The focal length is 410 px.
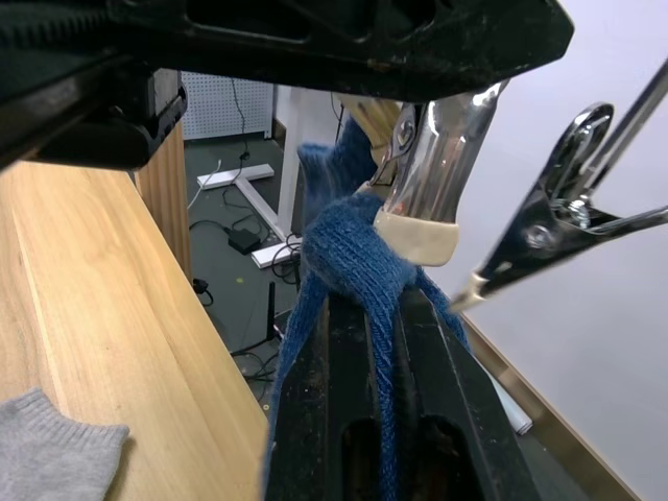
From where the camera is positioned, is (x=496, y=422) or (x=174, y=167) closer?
(x=496, y=422)

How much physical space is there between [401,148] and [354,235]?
0.024 meters

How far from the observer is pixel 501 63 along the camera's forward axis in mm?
68

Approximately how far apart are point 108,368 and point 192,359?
54 mm

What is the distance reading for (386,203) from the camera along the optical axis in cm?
9.2

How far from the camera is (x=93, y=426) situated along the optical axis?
0.776 ft

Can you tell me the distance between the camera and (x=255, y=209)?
4.772 ft

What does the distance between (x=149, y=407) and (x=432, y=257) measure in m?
0.234

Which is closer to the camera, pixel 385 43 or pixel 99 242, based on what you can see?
pixel 385 43

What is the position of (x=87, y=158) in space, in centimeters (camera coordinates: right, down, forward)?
(-5.4, -1.9, 8.8)

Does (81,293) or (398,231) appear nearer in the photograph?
(398,231)

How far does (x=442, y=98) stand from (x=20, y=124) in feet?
0.232

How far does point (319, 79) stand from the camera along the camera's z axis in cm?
6.7

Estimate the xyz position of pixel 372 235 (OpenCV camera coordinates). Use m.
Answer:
(0.008, -0.002, 0.087)

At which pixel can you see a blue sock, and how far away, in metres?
(350, 262), 0.079 metres

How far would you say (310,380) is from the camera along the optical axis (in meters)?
0.063

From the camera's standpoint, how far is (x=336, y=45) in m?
0.062

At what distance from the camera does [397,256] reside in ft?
0.289
